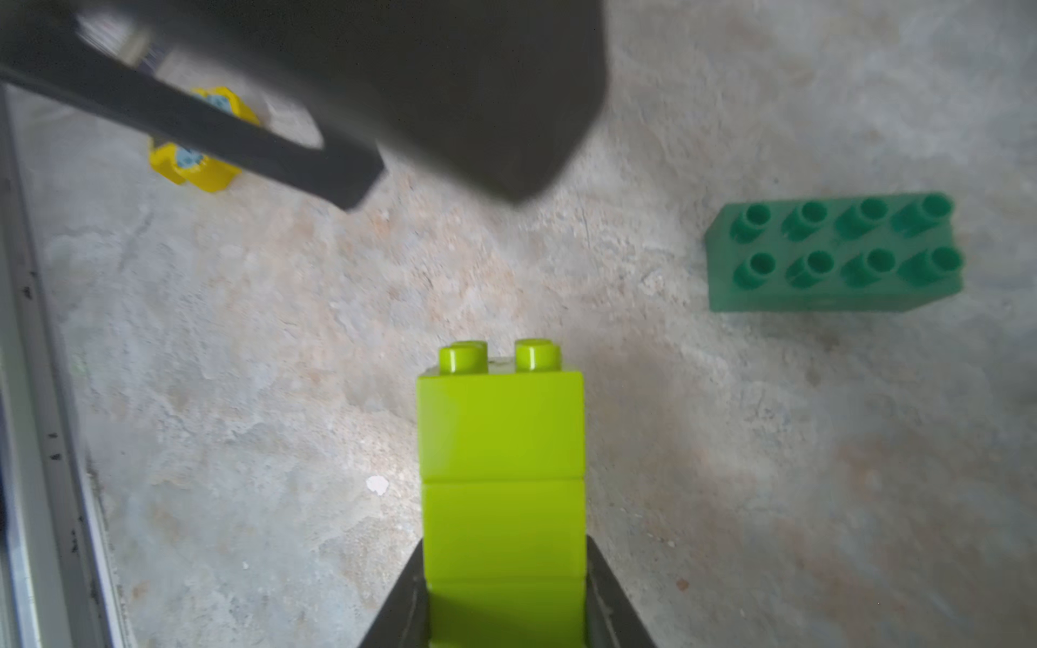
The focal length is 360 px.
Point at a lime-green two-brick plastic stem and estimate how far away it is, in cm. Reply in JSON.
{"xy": [498, 408], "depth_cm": 7.1}
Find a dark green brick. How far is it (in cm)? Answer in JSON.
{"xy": [862, 252], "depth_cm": 11.4}
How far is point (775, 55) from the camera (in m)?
0.16
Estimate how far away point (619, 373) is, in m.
0.14
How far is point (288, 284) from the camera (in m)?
0.18
